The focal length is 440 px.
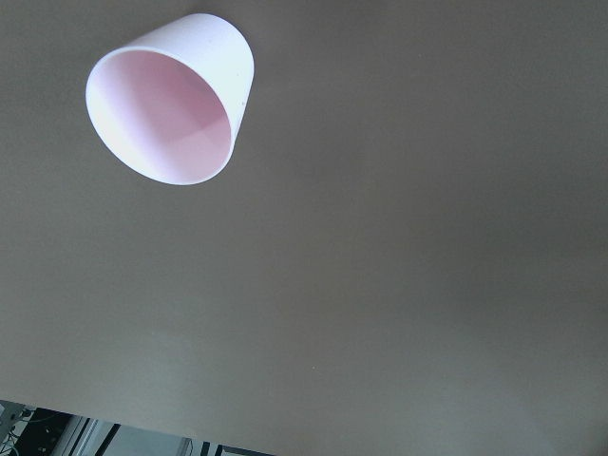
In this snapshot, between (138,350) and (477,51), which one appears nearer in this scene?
(477,51)

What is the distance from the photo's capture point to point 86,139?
0.335 meters

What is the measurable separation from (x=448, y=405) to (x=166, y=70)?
480 mm

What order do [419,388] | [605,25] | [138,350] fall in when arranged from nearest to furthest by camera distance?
[605,25] → [419,388] → [138,350]

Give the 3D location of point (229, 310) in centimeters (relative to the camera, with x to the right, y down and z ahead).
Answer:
(-7.9, 8.4, 46.6)

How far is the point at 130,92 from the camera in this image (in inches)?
9.51

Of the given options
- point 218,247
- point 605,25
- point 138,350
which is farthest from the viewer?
point 138,350

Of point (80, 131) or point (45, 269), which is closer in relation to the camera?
point (80, 131)

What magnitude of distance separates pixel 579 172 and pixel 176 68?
0.265m

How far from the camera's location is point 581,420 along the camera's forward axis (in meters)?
0.506

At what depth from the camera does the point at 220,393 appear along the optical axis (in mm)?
614

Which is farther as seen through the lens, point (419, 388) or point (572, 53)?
point (419, 388)

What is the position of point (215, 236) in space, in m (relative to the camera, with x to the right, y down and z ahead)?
(-0.079, 0.005, 0.388)

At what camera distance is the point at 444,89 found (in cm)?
26.4

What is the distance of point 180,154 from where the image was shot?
0.851ft

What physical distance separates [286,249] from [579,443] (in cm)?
46.4

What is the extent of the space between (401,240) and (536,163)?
0.112m

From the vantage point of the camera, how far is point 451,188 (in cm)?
31.2

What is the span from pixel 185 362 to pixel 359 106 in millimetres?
420

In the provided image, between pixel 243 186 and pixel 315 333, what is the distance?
0.657 ft

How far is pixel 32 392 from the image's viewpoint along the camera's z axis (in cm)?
73.6

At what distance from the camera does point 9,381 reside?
71.9 centimetres

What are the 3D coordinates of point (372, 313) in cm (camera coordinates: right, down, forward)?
(6.6, 8.1, 42.9)
